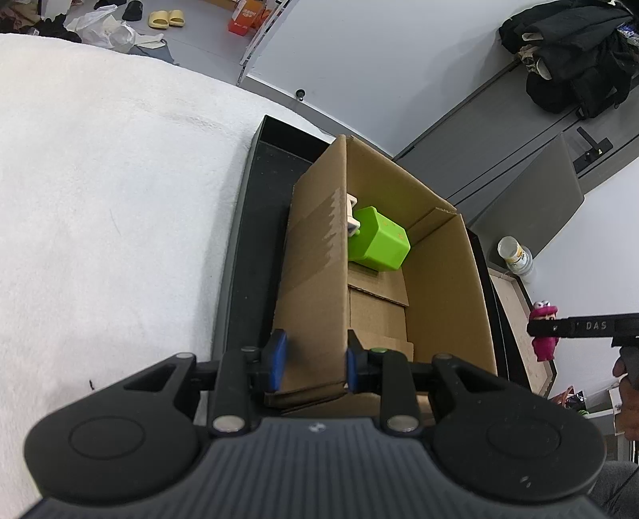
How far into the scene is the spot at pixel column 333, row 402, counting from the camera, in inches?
about 5.1 in
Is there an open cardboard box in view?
yes
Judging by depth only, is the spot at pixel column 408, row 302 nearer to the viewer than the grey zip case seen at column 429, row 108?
The camera can't see the grey zip case from here.
